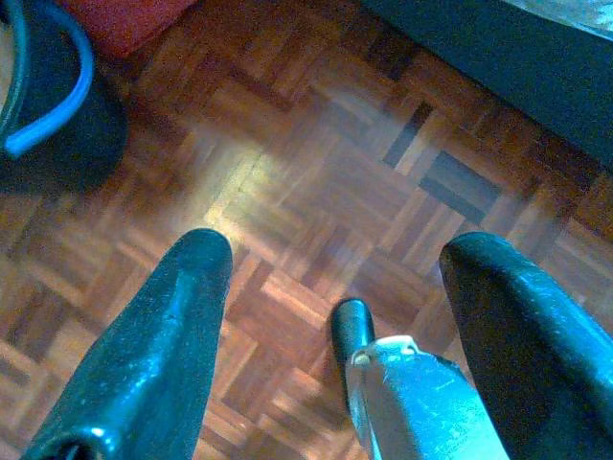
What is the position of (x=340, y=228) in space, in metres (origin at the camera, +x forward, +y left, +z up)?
(0.659, -0.056, 0.002)

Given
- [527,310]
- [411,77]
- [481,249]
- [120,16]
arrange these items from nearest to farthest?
[527,310] < [481,249] < [120,16] < [411,77]

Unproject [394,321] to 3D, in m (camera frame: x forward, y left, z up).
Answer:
(0.658, -0.148, -0.157)

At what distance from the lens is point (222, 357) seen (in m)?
0.667

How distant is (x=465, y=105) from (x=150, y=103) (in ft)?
1.768

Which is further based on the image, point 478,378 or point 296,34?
point 296,34

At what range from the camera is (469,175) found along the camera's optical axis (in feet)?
2.147

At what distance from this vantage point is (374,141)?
0.656 metres

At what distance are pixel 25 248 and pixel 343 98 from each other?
61.6 centimetres

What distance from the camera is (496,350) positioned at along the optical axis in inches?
2.94

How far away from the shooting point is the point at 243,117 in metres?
0.657

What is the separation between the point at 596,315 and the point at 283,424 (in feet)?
1.867

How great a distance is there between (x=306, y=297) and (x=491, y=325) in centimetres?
59.4

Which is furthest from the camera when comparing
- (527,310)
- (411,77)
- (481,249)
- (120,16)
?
(411,77)

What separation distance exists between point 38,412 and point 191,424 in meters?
0.827

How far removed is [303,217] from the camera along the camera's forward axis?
65.9 cm

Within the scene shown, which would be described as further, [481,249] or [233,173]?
[233,173]

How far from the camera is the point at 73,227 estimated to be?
668 mm

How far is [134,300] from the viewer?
6.7cm

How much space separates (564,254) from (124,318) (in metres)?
0.758

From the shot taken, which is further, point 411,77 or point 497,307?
point 411,77

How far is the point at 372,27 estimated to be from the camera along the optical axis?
0.647 metres

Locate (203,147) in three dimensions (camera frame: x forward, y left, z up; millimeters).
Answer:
(659, 179, 141)
